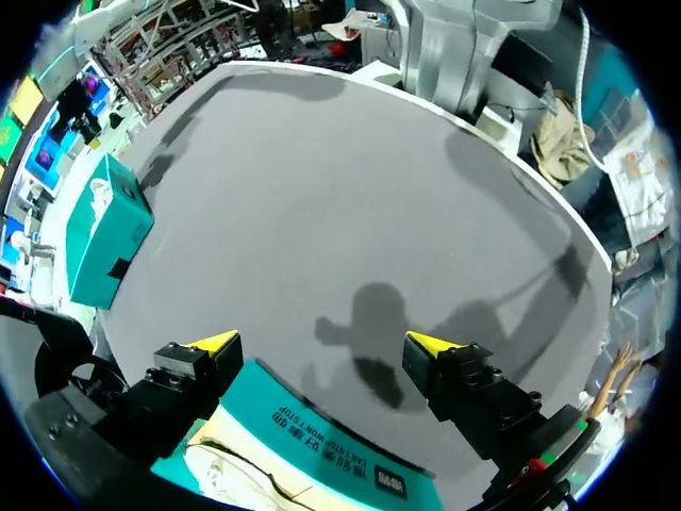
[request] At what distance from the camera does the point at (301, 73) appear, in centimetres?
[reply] 51.7 centimetres.
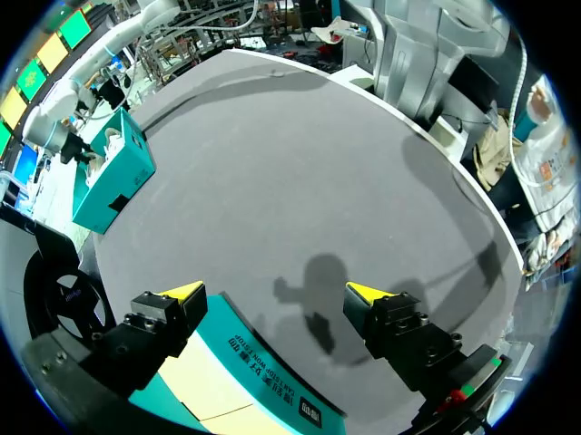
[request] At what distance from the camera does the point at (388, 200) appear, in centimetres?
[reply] 34.6 centimetres.
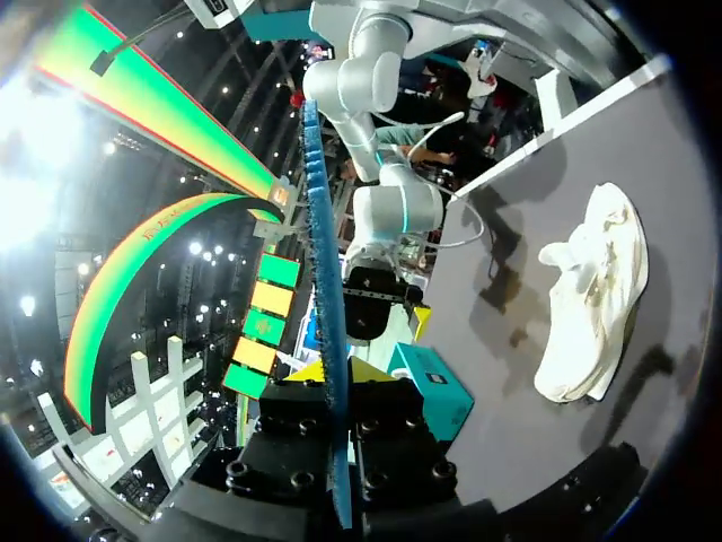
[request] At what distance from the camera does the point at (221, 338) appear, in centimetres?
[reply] 620.9 centimetres.
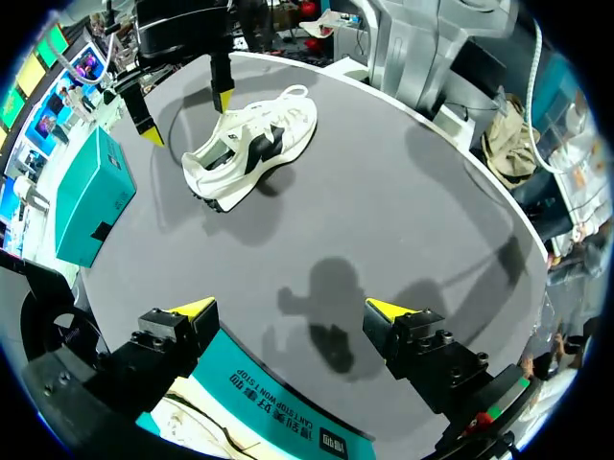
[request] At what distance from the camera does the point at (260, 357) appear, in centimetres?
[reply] 27.1 centimetres.
